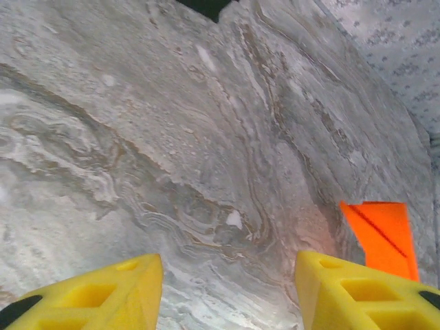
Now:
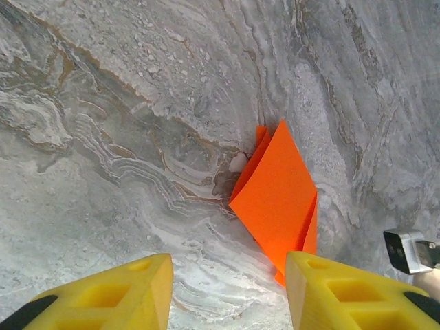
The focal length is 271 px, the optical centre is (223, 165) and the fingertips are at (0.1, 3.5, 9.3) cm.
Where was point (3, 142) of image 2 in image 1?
[78, 200]
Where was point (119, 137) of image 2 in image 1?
[148, 198]
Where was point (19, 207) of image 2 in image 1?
[83, 243]
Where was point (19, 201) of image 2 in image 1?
[83, 239]
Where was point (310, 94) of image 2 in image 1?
[290, 165]
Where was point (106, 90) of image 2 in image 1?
[141, 166]
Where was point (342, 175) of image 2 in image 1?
[325, 231]
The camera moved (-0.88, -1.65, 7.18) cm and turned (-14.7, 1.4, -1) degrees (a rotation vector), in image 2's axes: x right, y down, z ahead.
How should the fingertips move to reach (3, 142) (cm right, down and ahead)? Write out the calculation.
Match in image 1: (78, 200)
Lens distortion: small
Without the rotation = (78, 200) rotated by (14.7, -1.4, 1) degrees = (69, 127)
Parallax in x = 69 - 3 = 66 px
Pixels from centre = 69 - 223 = -154 px
Depth = (focal length · move right - pixels from centre · move ahead) / parallax = (271 · (-0.88) - (-154) · 7.18) / 66 = (-238.48 - (-1105.72)) / 66 = 867.24 / 66 = 13.1 cm
Right of the camera ≈ -10.8 cm
Down from the camera ≈ -1.1 cm
Offset = (right, down, depth) - fingertips = (-10.8, -1.1, 13.1) - (0.1, 3.5, 9.3) = (-10.9, -4.6, 3.8) cm
Between the fingers? no
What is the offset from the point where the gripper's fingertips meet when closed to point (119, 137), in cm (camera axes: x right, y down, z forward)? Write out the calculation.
Match in image 1: (148, 198)
Lens distortion: small
Without the rotation = (148, 198) rotated by (14.7, -1.4, 1) degrees = (141, 127)
Parallax in x = 141 - 119 = 22 px
Pixels from centre = 141 - 223 = -82 px
Depth = (focal length · move right - pixels from centre · move ahead) / parallax = (271 · (-0.88) - (-82) · 7.18) / 22 = (-238.48 - (-588.76)) / 22 = 350.28 / 22 = 15.9 cm
Right of the camera = (x - centre x) · depth / focal length = (119 - 223) · 15.9 / 271 = -6.1 cm
Down from the camera = (y - centre y) · depth / focal length = (137 - 165) · 15.9 / 271 = -1.6 cm
Offset = (right, down, depth) - fingertips = (-6.1, -1.6, 15.9) - (0.1, 3.5, 9.3) = (-6.2, -5.1, 6.6) cm
Between the fingers? no
